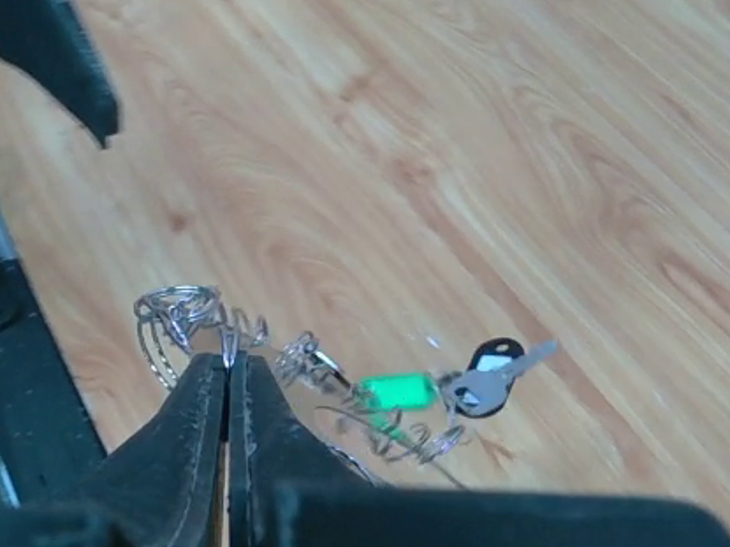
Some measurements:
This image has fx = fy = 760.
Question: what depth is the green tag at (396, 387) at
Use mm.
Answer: roughly 467 millimetres

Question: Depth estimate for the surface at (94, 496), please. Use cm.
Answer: roughly 7.7 centimetres

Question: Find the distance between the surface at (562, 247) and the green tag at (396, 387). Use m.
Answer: roughly 0.141 metres

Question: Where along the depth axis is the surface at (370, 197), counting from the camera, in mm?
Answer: roughly 532 millimetres

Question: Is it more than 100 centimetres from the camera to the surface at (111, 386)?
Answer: no

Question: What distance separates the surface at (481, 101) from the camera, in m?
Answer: roughly 0.563 metres

